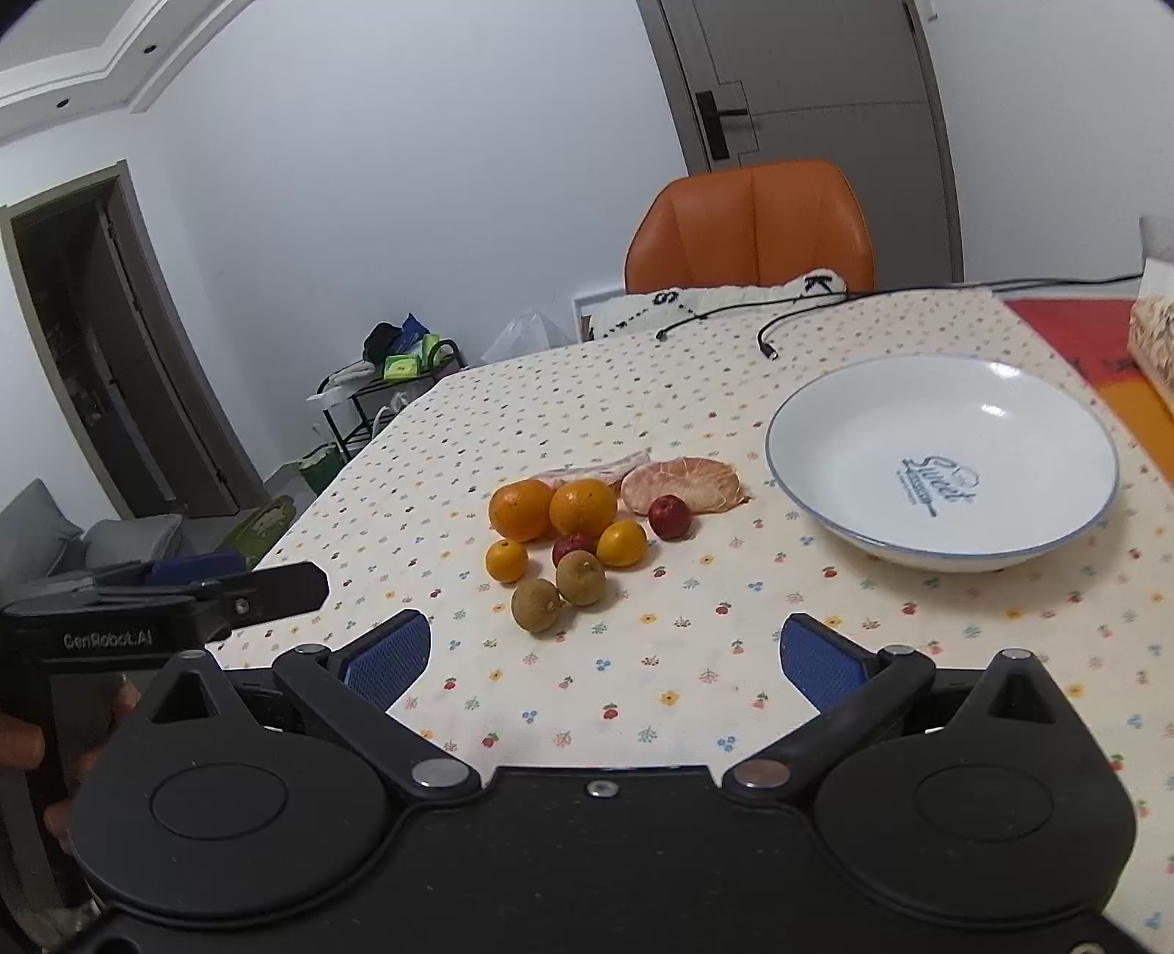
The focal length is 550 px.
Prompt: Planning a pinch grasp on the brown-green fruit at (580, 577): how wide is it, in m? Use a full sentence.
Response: Edge to edge, the brown-green fruit at (580, 577) spans 0.025 meters.

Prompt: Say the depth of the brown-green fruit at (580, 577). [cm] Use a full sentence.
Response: Along the camera's viewing axis, the brown-green fruit at (580, 577) is 27.2 centimeters out.

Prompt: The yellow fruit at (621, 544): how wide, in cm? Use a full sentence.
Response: The real width of the yellow fruit at (621, 544) is roughly 2.6 centimeters.

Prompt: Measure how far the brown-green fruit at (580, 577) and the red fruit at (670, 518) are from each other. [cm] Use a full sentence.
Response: A string stretched from the brown-green fruit at (580, 577) to the red fruit at (670, 518) would measure 6.3 centimeters.

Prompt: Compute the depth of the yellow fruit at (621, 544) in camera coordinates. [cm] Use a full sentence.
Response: Seen from the camera, the yellow fruit at (621, 544) lies at a depth of 29.2 centimeters.

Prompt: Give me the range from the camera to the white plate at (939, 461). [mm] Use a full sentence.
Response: The depth of the white plate at (939, 461) is 284 millimeters.

